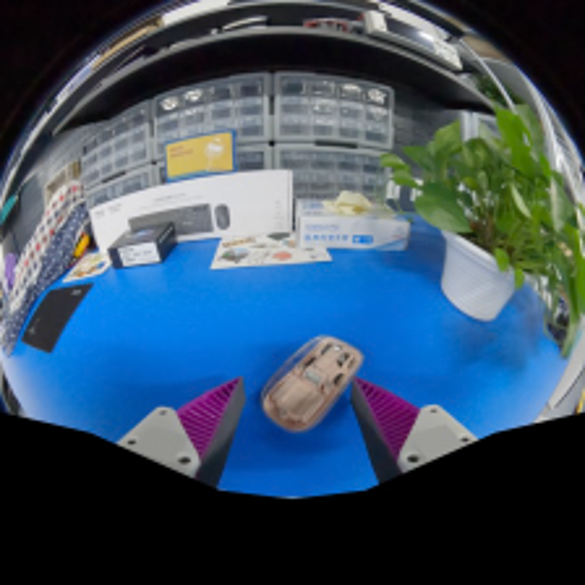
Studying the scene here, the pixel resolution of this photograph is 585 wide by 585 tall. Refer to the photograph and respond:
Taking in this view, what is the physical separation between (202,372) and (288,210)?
1.187 feet

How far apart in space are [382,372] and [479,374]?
0.441 ft

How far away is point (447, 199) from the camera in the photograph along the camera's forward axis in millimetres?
214

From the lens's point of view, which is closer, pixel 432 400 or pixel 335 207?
pixel 432 400

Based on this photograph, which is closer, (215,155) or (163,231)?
(215,155)

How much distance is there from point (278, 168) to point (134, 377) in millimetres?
474

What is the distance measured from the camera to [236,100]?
34.8 cm

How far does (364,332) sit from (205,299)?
22.0 centimetres

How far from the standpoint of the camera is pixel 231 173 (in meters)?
0.40

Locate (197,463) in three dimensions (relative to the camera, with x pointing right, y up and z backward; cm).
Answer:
(-3.6, -6.4, -6.1)

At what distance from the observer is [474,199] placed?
29.6 centimetres

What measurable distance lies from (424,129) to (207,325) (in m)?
0.83

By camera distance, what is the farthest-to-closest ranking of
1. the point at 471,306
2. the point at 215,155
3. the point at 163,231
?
the point at 163,231
the point at 215,155
the point at 471,306

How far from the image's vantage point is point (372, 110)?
0.38 m

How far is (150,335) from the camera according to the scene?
24.9cm

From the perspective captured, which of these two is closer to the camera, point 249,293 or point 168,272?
point 249,293

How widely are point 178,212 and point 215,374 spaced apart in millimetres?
379

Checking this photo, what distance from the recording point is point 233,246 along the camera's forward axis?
0.44 metres

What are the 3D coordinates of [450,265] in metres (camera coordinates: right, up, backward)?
(0.243, 0.041, -0.289)

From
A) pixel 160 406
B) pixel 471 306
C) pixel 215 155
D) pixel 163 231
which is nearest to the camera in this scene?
pixel 160 406

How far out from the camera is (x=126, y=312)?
28.4 cm

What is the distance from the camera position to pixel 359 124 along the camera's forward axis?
400 millimetres

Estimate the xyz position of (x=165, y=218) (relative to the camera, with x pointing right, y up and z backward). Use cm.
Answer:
(-28.5, 16.5, -43.6)
